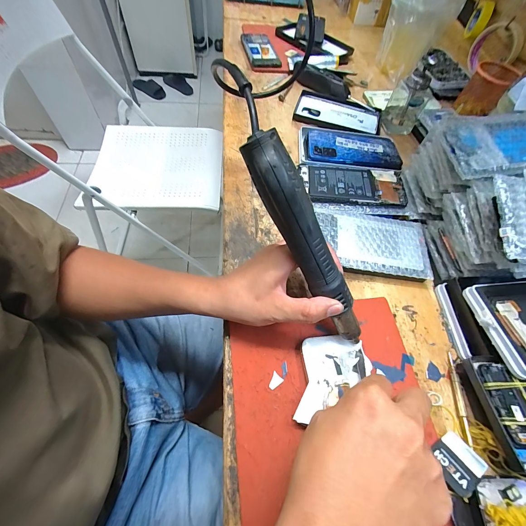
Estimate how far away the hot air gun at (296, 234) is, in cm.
24.1
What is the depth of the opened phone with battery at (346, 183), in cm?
40.8
